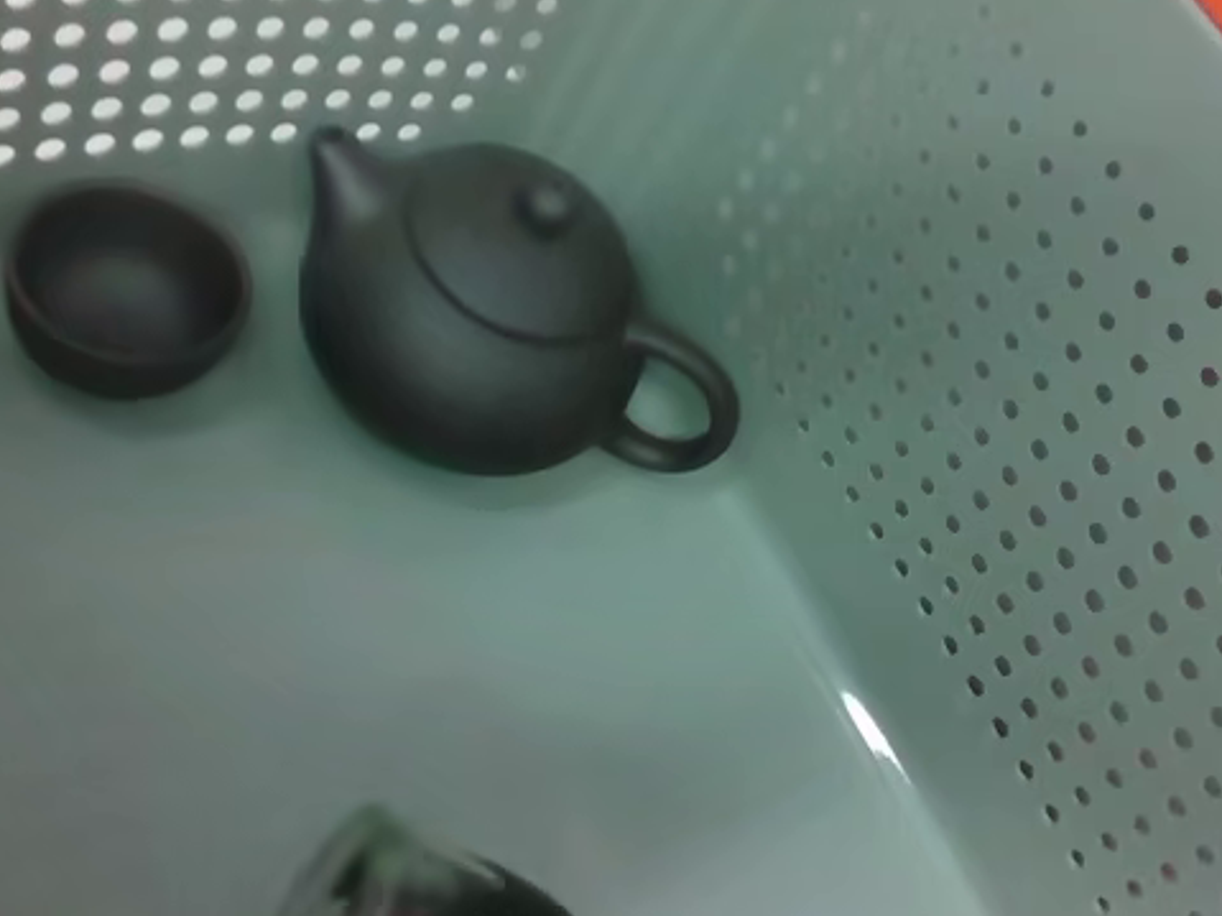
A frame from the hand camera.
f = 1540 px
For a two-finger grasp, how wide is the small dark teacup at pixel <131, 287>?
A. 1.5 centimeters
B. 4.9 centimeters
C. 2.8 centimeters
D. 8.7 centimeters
B. 4.9 centimeters
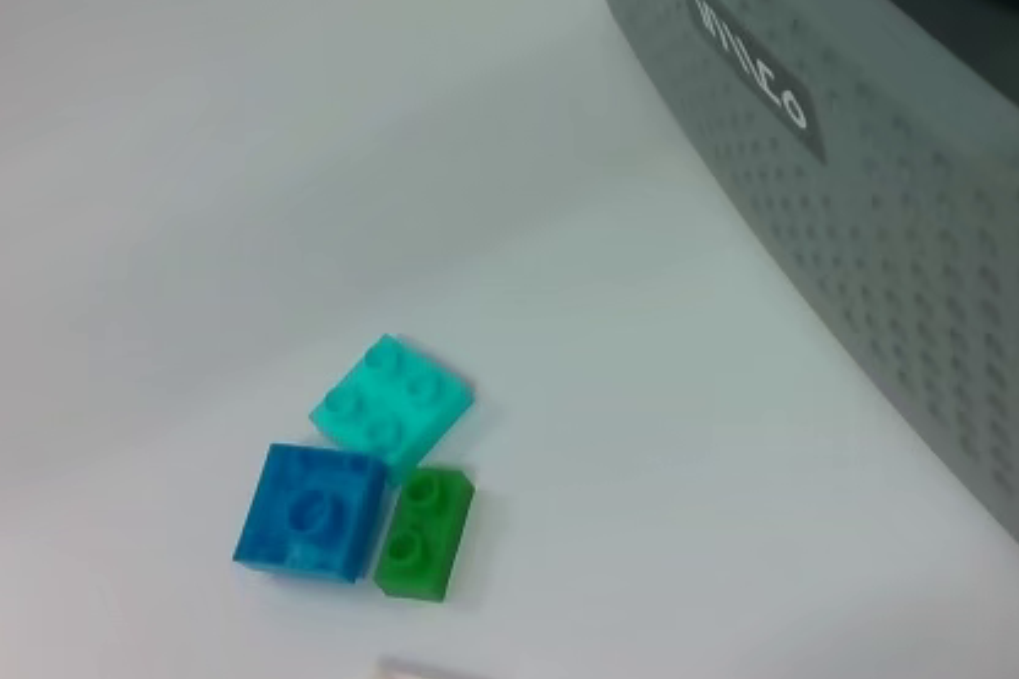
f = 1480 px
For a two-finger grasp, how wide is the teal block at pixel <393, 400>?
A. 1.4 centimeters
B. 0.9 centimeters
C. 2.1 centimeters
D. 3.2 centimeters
D. 3.2 centimeters
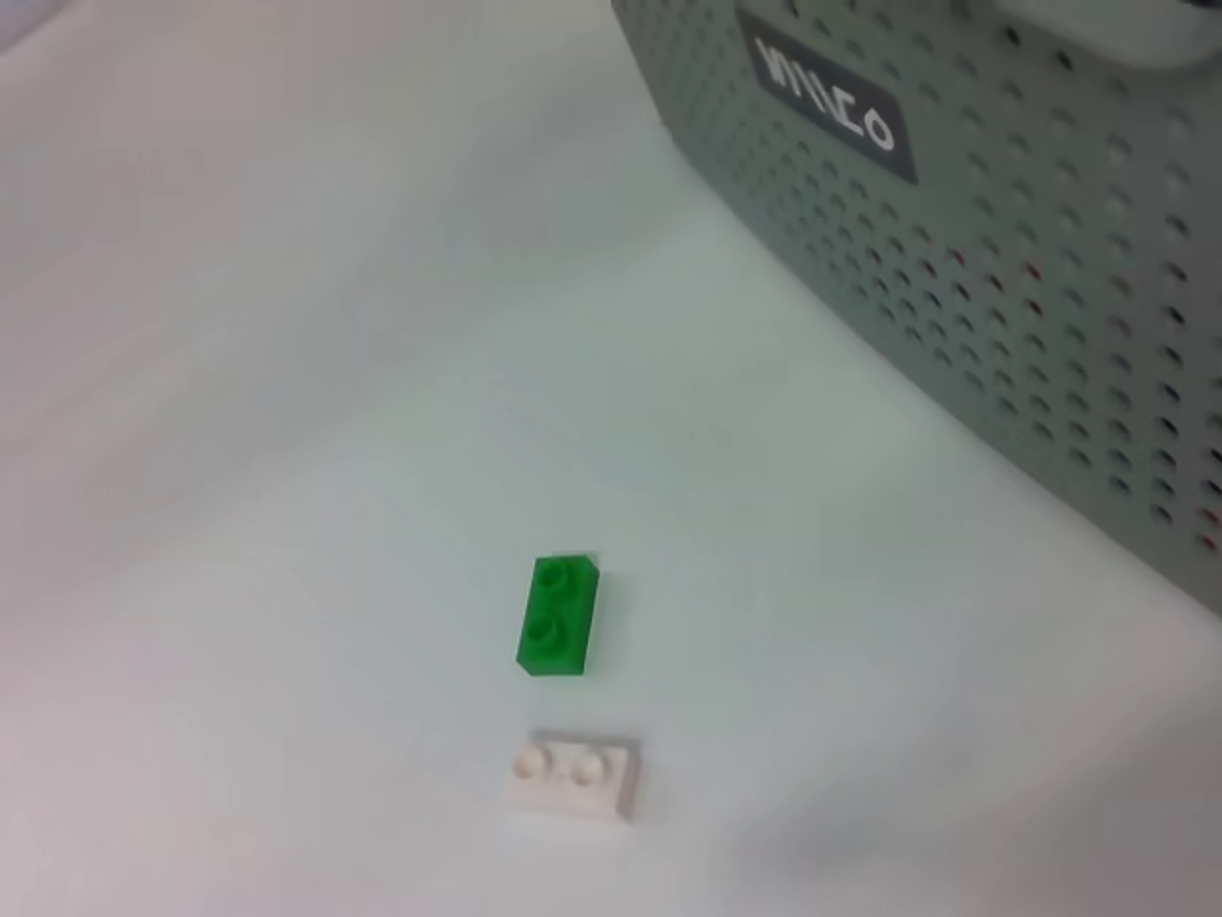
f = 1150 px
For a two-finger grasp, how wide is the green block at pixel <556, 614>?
1.9 centimeters
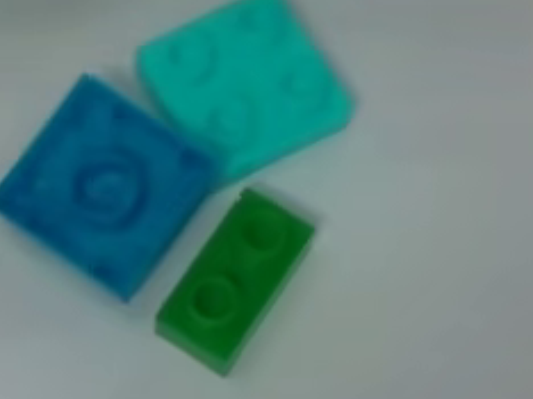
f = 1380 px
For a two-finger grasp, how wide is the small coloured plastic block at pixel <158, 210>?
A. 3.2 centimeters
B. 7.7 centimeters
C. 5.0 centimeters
A. 3.2 centimeters
